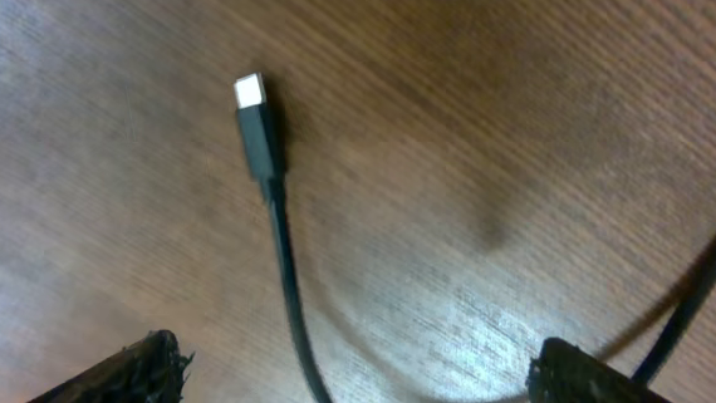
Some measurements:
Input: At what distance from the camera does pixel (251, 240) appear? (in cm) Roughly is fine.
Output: 12
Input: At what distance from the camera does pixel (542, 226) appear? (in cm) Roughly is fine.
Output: 11
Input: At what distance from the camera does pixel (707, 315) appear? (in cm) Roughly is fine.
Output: 12
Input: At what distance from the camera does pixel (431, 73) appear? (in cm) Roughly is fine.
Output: 10
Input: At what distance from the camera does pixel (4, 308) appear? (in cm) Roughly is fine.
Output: 13
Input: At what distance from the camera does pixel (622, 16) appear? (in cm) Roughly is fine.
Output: 10
